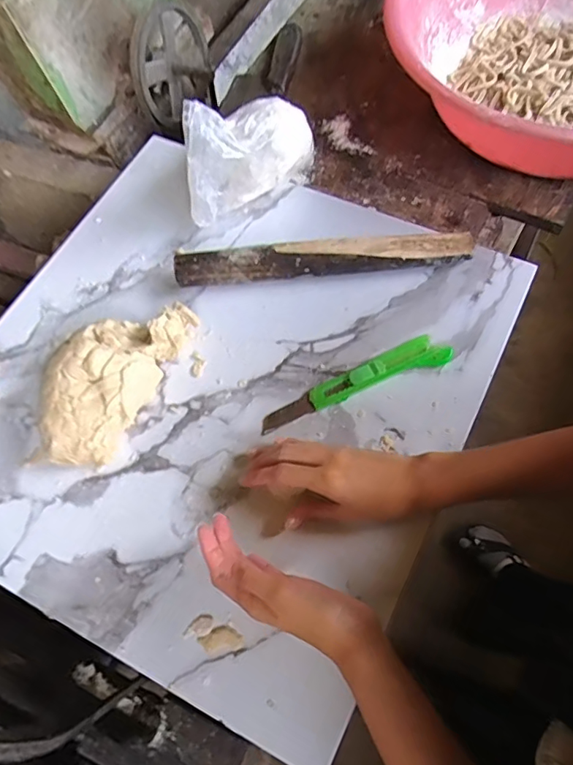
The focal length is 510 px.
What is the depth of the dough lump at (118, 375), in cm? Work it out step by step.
Edges: (176, 302), (69, 465)
Real size across the line of sight ≈ 18.4 cm
Size in the image = sqrt((176 - 69)^2 + (465 - 302)^2) = 195 px
Depth = focal length * real size / size in the image = 510 * 18.4 / 195 = 48.1 cm
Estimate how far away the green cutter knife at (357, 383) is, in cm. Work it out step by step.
Edges: (264, 417), (452, 346)
Real size across the line of sight ≈ 19.3 cm
Size in the image = sqrt((452 - 264)^2 + (417 - 346)^2) = 201 px
Depth = focal length * real size / size in the image = 510 * 19.3 / 201 = 49.0 cm
